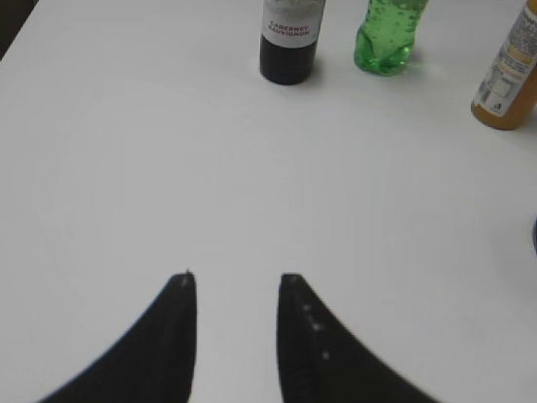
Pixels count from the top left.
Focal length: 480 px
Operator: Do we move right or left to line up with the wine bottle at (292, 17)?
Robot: right
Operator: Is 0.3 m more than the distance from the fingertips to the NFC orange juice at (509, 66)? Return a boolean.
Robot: false
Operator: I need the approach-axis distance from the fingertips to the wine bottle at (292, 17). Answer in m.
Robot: 0.394
